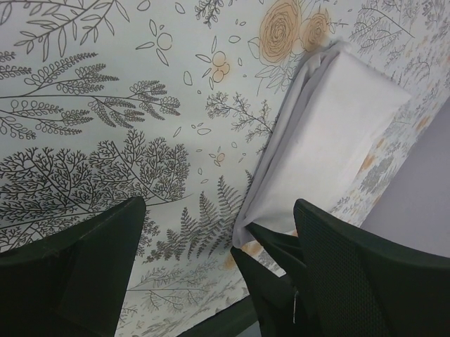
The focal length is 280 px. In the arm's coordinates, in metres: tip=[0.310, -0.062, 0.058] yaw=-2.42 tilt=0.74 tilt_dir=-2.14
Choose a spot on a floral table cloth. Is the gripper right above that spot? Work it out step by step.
Floral table cloth: at (148, 98)
Where the gripper would land: (171, 165)
Error right in the picture ≈ -0.008 m
Error up in the picture ≈ 0.048 m
Picture right, in the arm's axes = (cos(yaw), sin(yaw)) = (cos(-2.42), sin(-2.42)) = (-0.751, -0.661)
Picture up, in the arm's axes = (-sin(yaw), cos(yaw)) = (0.661, -0.751)
Move = error right * picture right + error up * picture up = -0.008 * (-0.751, -0.661) + 0.048 * (0.661, -0.751) = (0.038, -0.031) m
Goal = tip + move = (0.310, -0.062) + (0.038, -0.031) = (0.348, -0.093) m
Length of the move = sqrt(0.038^2 + (-0.031)^2) = 0.049 m
Lined up (within 0.02 m)? 0.049 >= 0.02, so no
